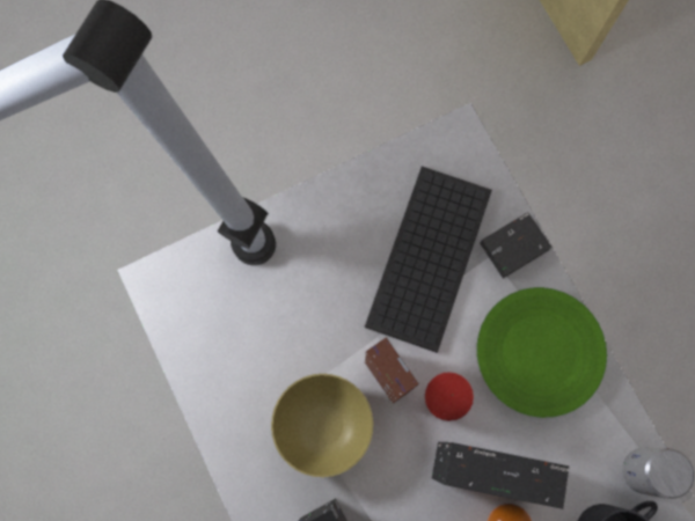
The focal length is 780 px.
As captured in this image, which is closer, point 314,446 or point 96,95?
point 314,446

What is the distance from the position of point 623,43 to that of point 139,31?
6.591 ft

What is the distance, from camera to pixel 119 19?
2.308ft

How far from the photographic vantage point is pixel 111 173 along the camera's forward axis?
7.537 feet

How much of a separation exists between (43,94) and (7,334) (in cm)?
161.2

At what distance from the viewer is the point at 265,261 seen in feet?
4.339

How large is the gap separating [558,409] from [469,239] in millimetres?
318

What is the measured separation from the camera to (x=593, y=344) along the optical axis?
1281mm

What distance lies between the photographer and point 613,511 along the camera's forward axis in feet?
3.723

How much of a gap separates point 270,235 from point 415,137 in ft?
1.034

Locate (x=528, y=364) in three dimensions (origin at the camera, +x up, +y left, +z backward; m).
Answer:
(-0.173, -0.303, -1.284)

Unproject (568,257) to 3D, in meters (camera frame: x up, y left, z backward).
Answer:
(0.008, -0.637, -2.226)

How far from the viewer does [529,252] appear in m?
1.304

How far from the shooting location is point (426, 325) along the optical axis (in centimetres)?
128.8

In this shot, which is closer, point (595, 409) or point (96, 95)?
point (595, 409)

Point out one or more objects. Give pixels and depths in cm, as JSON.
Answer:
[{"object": "box", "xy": [389, 371], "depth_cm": 111.1}]

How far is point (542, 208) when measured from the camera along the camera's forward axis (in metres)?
2.259
